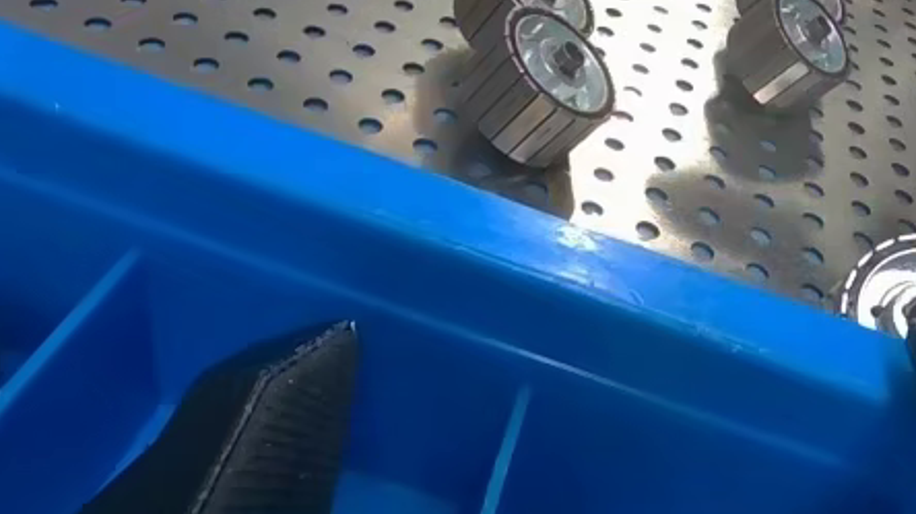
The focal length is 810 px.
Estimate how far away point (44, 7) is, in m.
0.210
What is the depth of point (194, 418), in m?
0.072
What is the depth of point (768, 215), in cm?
24.0
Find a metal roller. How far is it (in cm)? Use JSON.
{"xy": [537, 87], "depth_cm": 20.4}
